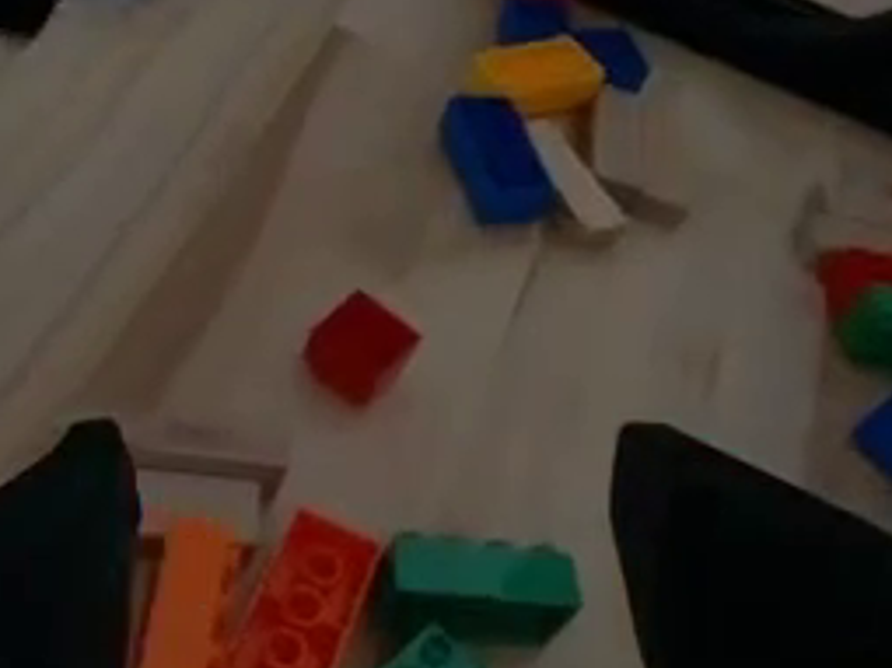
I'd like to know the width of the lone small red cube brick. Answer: 3.4 cm.
